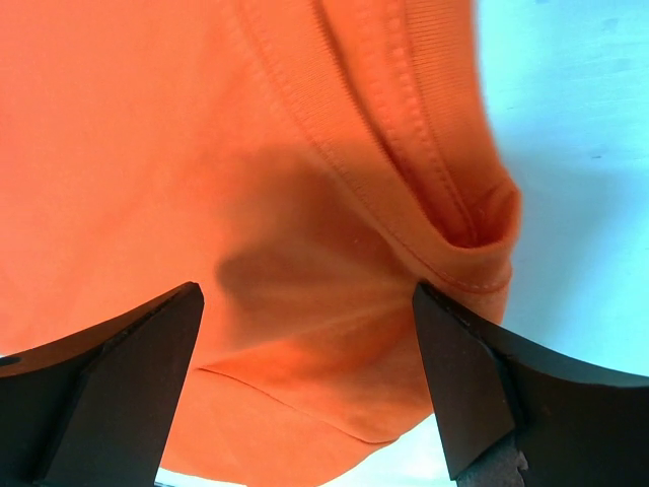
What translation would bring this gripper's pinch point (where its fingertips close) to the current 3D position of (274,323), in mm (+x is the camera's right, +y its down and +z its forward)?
(-14, 13, 13)

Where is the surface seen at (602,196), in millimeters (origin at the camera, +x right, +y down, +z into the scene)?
(78, -15, 111)

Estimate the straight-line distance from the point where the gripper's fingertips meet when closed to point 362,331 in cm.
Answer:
2.8

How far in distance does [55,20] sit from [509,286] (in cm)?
17.2

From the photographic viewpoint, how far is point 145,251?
0.169 meters

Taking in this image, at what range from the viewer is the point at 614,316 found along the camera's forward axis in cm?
13.0

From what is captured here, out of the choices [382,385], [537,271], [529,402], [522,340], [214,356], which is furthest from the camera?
[214,356]

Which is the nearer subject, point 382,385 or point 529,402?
point 529,402

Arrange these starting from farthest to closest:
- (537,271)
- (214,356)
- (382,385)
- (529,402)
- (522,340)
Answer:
1. (214,356)
2. (382,385)
3. (537,271)
4. (522,340)
5. (529,402)

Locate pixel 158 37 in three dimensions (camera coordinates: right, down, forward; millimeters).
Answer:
(-50, -64, 119)

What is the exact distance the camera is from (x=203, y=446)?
245 mm

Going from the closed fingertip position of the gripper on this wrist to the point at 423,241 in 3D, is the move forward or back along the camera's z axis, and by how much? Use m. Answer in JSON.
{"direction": "back", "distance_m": 0.025}

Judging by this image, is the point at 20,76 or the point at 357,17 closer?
the point at 357,17

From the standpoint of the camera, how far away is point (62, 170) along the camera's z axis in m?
0.160

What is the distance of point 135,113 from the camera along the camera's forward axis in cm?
13.6

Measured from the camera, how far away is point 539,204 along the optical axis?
0.117m

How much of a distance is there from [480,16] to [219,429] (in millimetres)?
232

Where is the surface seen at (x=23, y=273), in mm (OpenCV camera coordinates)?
(-155, 12, 202)

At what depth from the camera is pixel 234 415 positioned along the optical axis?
0.217 metres

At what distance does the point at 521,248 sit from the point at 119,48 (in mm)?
143

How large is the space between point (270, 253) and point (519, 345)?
0.089 m

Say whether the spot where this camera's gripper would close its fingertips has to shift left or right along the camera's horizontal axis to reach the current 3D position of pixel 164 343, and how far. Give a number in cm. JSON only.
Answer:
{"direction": "left", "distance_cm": 4.0}

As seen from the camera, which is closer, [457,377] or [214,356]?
[457,377]

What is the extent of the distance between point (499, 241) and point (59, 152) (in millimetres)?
165

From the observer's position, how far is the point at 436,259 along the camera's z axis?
12.6cm

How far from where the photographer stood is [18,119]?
150 mm

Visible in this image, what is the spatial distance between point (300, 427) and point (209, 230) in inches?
4.51
